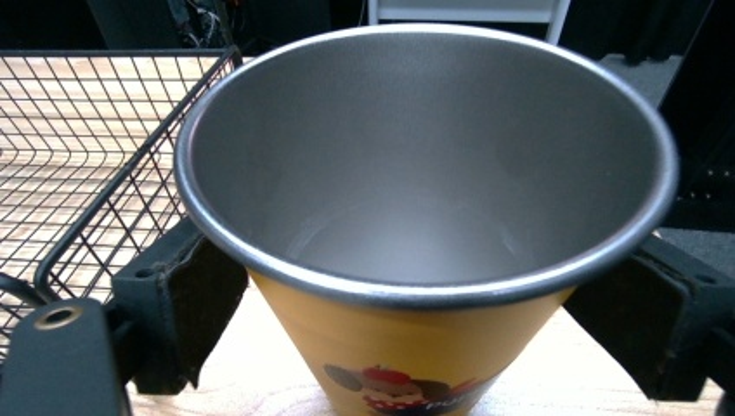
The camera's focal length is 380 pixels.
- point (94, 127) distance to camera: 0.287 m.
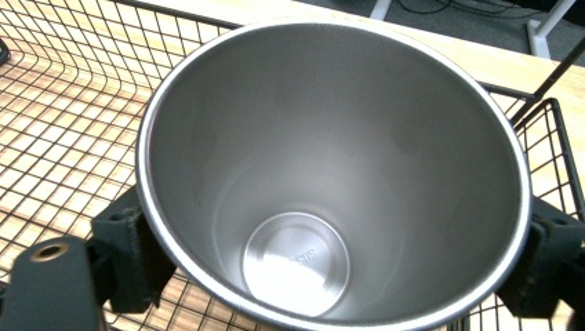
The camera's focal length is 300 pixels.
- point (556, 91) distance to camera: 0.254 m.
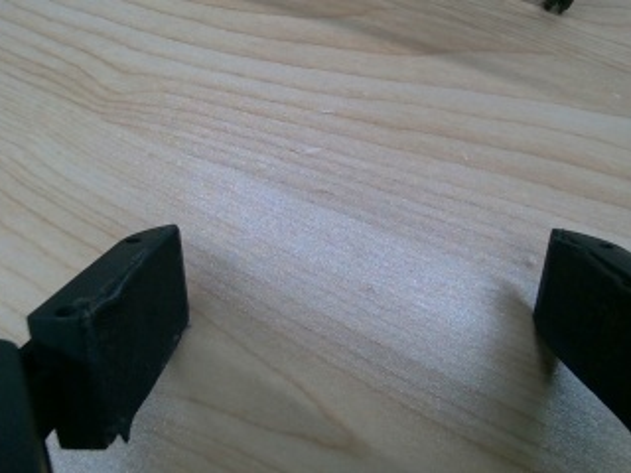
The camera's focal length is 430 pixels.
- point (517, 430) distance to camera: 0.089 m.
